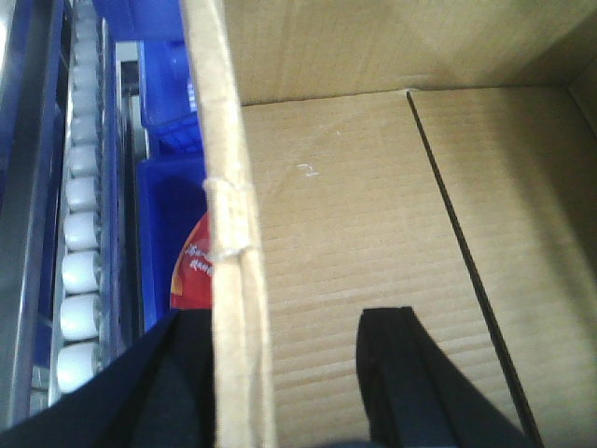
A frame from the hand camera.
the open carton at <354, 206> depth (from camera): 30 cm
